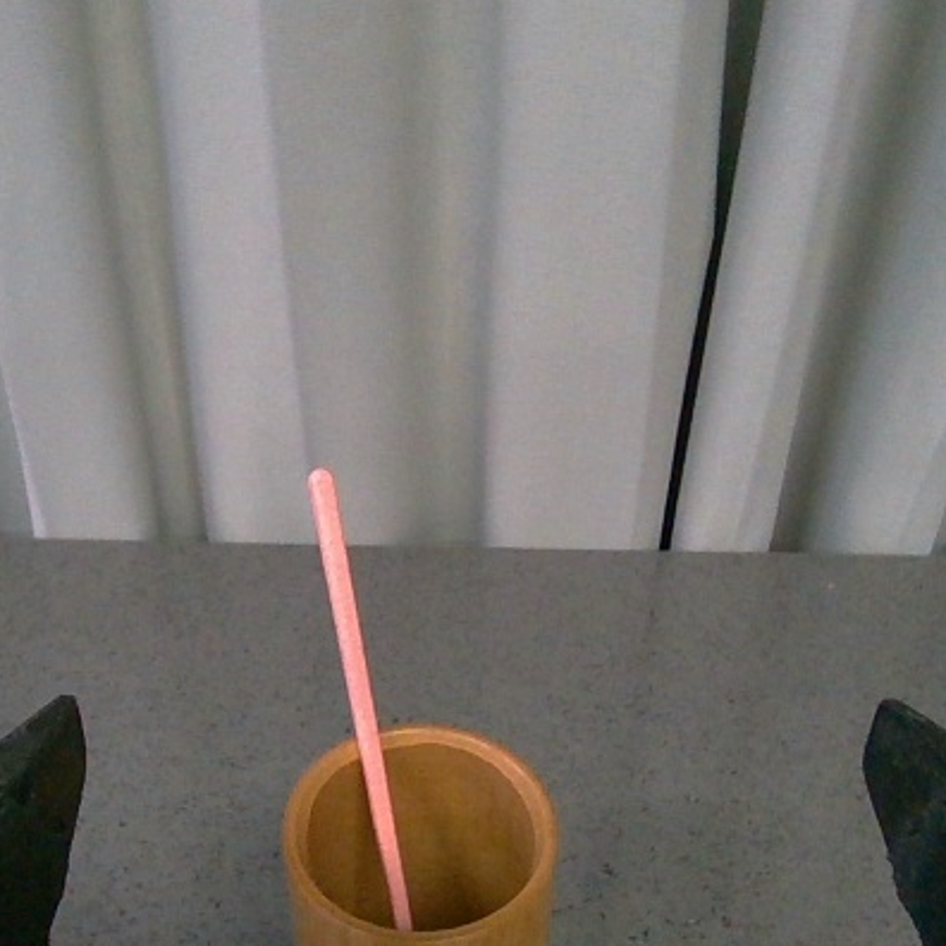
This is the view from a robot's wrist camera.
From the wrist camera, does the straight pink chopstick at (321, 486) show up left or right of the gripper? left
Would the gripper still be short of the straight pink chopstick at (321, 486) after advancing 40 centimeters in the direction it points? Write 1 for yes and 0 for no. 0
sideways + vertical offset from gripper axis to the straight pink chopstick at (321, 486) left by 2.7 centimeters; down by 7.4 centimeters
